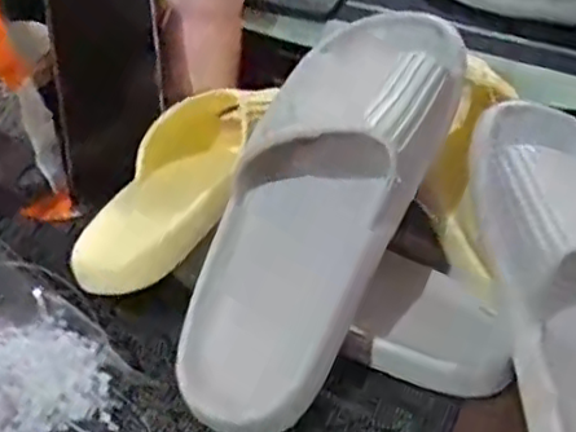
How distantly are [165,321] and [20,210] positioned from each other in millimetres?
154

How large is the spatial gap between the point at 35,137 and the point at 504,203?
32.8cm

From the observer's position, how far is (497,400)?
450 mm

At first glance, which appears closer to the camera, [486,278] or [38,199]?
[486,278]

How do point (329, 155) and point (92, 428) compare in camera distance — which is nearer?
point (92, 428)

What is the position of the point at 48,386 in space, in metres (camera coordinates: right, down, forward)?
(-0.129, 0.092, 0.416)

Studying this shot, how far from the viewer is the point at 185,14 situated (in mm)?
620

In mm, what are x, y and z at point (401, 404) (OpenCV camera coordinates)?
(67, 111, 459)

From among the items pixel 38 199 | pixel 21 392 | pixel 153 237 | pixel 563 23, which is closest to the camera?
pixel 21 392

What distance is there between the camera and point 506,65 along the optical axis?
598 millimetres

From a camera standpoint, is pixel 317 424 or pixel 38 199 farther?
pixel 38 199

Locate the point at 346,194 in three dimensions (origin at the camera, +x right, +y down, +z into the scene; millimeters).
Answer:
(36, -13, 478)

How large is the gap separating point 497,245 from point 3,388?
288 mm

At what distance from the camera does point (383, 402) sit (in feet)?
1.498

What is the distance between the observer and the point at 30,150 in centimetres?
55.6

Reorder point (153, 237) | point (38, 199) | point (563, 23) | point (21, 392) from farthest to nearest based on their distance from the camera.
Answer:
1. point (563, 23)
2. point (38, 199)
3. point (153, 237)
4. point (21, 392)

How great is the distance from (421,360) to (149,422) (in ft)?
0.532

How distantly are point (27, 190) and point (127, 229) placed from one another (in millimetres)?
105

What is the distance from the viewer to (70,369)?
1.379 ft

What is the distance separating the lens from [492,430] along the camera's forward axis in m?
0.447

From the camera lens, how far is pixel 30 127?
54.9 cm

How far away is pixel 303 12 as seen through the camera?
691 mm

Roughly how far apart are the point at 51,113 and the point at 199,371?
0.776ft
